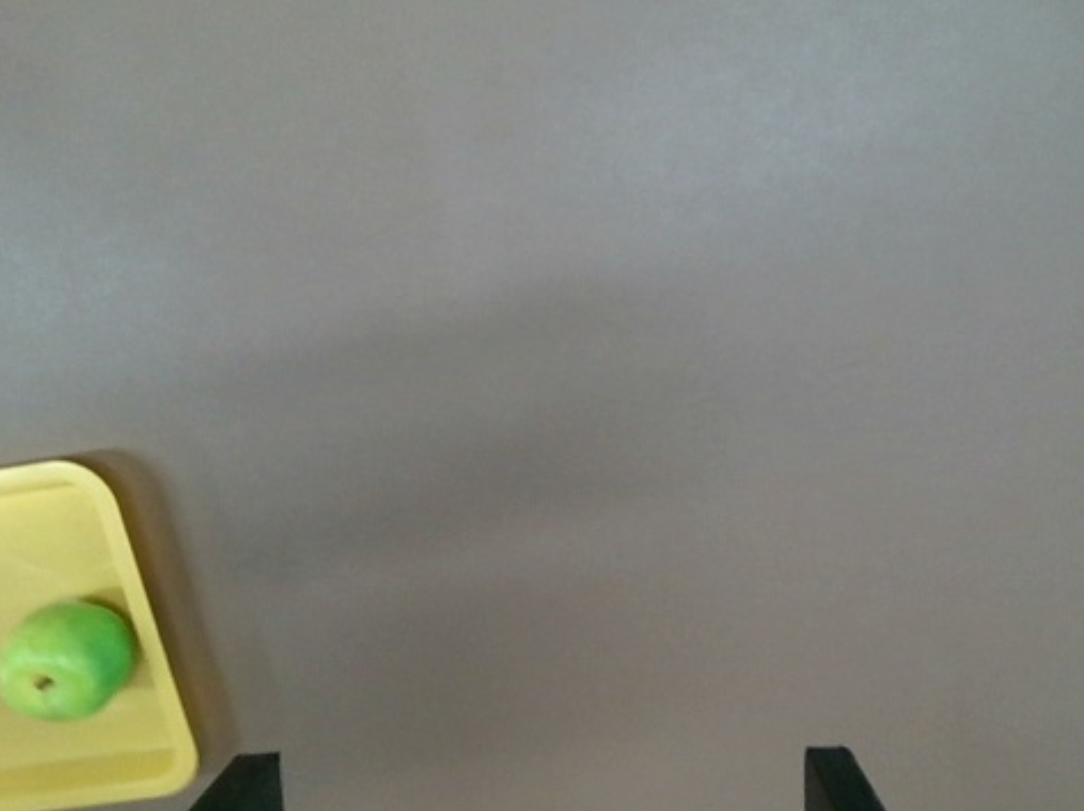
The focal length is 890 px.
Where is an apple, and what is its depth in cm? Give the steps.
Pixel: (65, 658)
Opposite edges: (65, 603), (65, 718)
Apparent span = 718 − 603 = 115 px
Real span ≈ 7.7 cm
Distance = focal length × real span ÷ apparent span = 890 × 7.7 ÷ 115 = 59.6 cm
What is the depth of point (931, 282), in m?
0.572
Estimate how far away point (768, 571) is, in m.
0.627
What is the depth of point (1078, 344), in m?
0.579
